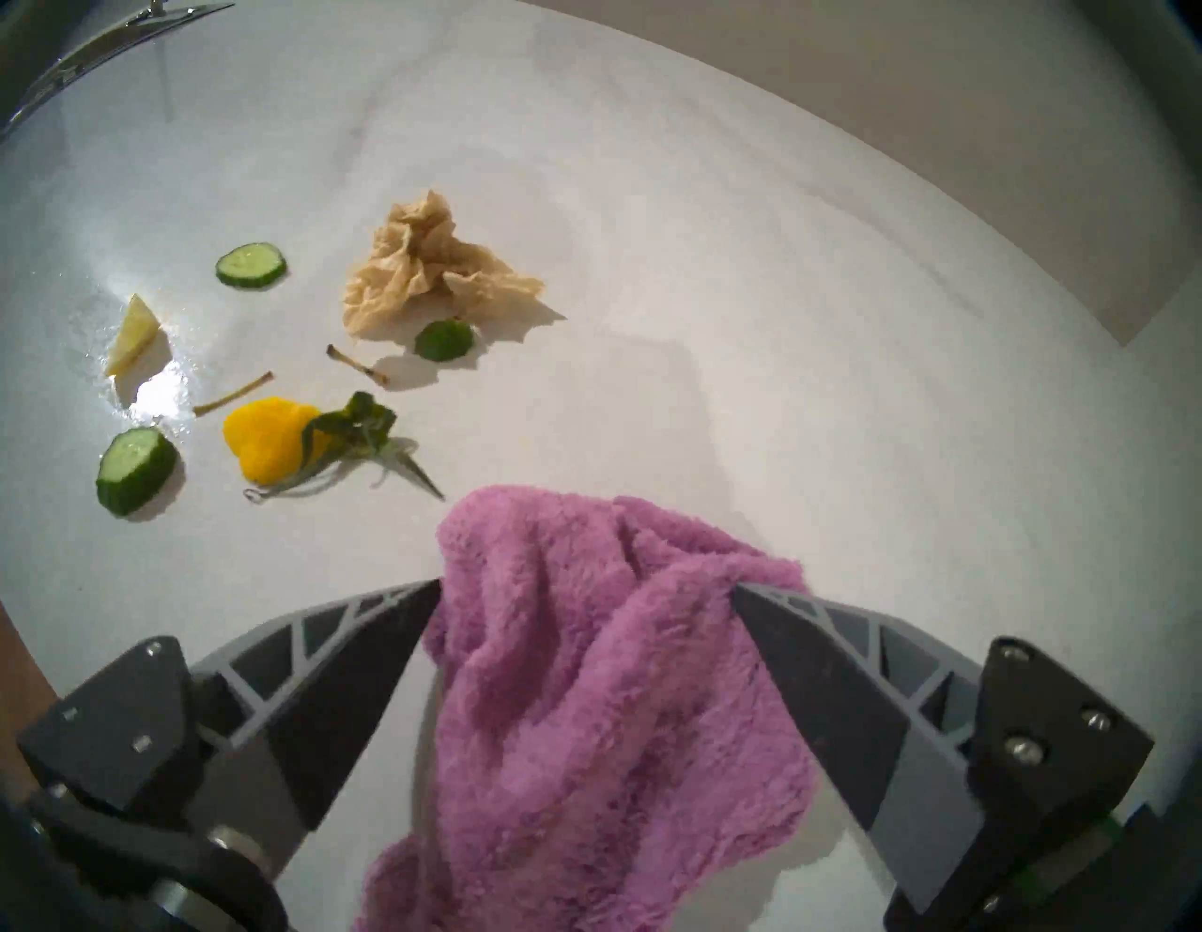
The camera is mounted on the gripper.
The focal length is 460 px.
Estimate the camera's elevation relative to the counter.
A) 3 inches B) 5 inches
B) 5 inches

